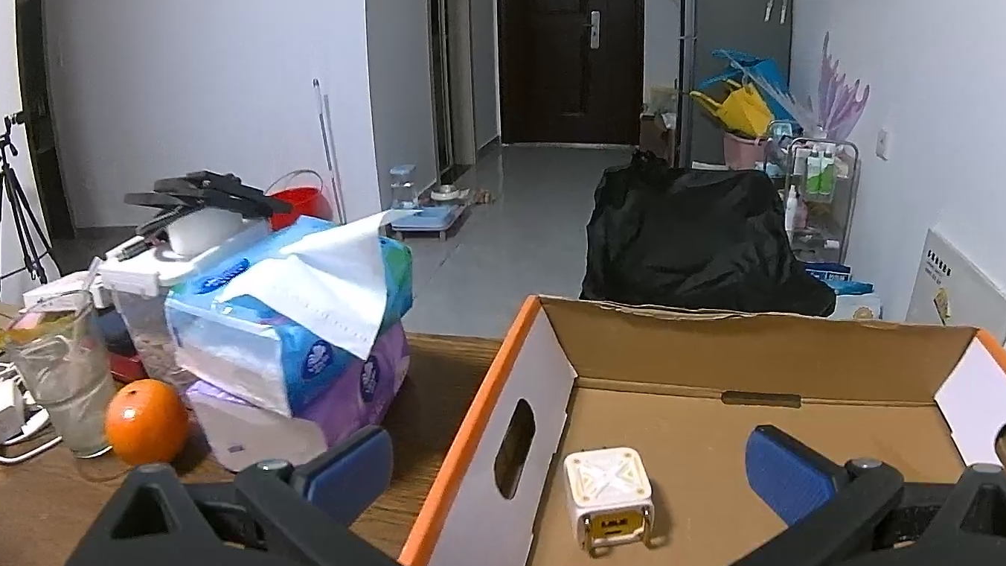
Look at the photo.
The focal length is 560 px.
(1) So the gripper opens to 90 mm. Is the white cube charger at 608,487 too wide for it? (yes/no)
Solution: no
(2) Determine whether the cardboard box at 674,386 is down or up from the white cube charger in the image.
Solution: up
